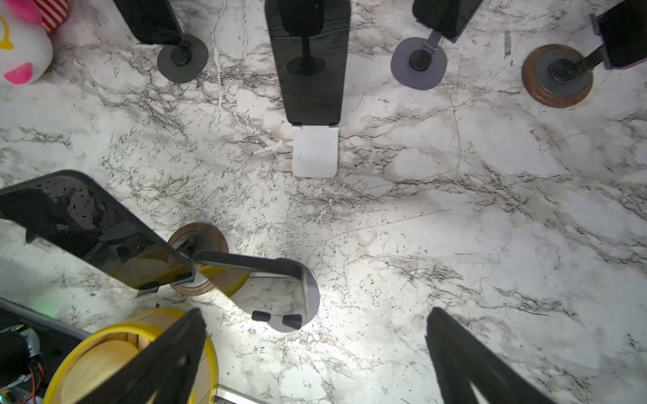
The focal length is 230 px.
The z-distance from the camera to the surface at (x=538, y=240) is 299mm.
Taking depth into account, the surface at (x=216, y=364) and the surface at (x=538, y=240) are 452mm apart.
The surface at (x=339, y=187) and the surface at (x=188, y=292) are 252mm apart.
